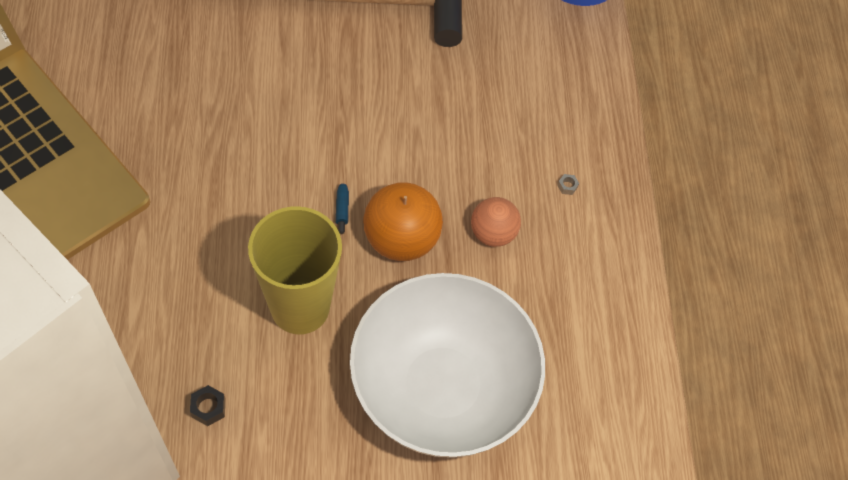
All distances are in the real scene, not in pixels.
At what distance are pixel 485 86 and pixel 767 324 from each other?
84.6cm

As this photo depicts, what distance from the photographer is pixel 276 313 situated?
87.0 cm

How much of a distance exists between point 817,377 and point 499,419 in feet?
3.11

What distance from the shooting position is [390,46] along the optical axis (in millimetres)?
1048

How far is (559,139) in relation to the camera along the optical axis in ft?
3.31

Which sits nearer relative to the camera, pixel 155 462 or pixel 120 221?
pixel 155 462

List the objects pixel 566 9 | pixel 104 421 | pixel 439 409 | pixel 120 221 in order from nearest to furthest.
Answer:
pixel 104 421, pixel 439 409, pixel 120 221, pixel 566 9

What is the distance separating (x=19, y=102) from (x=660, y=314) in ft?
1.95

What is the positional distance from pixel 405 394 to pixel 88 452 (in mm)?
283

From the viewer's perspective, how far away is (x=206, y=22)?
1.05 m

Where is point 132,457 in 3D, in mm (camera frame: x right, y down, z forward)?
(-195, 145, 731)

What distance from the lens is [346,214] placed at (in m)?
0.95

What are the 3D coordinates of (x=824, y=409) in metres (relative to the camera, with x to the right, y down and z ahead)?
(0.593, 0.251, 1.621)

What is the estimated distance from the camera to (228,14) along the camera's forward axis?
1054 millimetres

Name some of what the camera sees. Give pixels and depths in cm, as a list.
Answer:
- cup [296,260]: 89.2 cm
- ball [496,221]: 91.9 cm

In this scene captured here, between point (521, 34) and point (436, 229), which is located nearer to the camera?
point (436, 229)

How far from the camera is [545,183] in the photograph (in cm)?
98.7

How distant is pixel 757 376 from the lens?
1.64 metres
